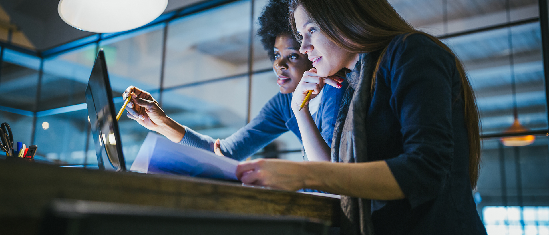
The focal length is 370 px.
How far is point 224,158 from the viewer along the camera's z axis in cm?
66

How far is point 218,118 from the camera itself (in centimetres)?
1401

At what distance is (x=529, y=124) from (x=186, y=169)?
12.7 m

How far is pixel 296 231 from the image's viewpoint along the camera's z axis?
0.46 m

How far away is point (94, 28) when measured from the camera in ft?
4.32

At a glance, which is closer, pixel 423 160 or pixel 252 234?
pixel 252 234

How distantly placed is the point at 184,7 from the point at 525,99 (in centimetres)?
857

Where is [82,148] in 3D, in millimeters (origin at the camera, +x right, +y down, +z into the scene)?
(-5655, 928, 11039)

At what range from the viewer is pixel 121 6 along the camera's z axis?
1.32m

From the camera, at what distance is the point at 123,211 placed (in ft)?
1.14

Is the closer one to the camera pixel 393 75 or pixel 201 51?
pixel 393 75

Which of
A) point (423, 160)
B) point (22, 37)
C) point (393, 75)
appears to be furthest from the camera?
point (22, 37)

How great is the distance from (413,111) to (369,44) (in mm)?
278

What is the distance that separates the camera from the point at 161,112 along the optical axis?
55.6 inches

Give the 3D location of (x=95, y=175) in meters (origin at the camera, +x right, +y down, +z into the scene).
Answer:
(-0.19, 0.06, 0.39)

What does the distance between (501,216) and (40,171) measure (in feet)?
41.0

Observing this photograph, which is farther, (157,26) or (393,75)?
(157,26)

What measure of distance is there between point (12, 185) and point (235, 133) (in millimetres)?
1350

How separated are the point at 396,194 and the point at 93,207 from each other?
1.63 ft

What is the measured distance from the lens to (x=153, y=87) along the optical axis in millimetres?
11016

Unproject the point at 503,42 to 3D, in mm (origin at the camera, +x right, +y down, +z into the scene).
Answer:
(4227, -1376, 6902)

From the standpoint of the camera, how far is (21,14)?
7191 mm

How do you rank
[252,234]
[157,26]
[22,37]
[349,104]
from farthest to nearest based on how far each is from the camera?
[22,37]
[157,26]
[349,104]
[252,234]
